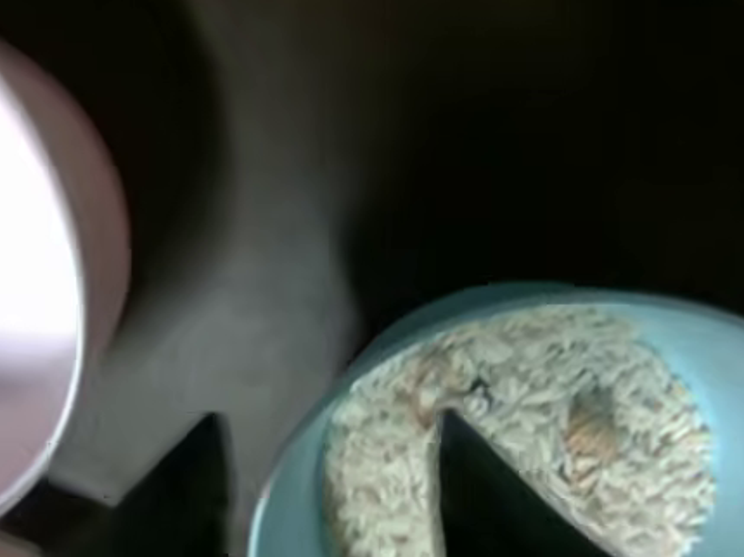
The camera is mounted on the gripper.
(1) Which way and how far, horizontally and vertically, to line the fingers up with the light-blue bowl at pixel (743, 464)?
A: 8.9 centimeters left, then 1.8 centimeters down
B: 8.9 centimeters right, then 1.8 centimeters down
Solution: B
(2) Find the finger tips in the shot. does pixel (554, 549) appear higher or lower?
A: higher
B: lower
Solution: B
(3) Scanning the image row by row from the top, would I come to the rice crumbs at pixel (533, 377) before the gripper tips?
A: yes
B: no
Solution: A
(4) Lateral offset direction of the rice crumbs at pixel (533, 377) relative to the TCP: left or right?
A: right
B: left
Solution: A
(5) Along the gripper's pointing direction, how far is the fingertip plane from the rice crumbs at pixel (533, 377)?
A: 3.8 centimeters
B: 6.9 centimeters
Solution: A
